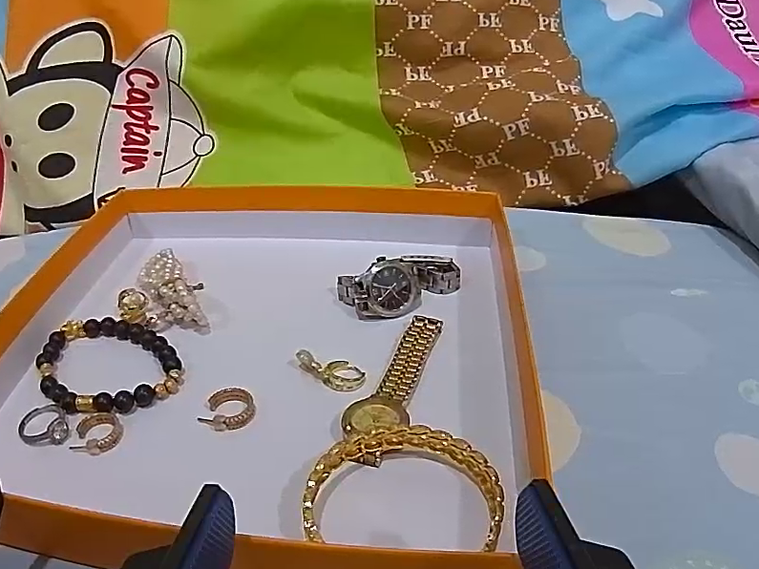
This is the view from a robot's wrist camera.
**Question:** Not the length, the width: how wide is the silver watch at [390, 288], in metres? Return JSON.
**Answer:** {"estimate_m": 0.025}

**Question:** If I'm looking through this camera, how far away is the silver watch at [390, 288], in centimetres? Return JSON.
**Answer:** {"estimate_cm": 25.1}

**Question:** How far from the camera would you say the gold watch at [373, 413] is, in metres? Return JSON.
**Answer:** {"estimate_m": 0.200}

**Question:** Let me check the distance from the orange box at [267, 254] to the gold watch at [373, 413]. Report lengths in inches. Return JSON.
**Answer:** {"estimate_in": 5.1}

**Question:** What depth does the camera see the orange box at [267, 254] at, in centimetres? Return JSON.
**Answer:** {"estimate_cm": 29.6}

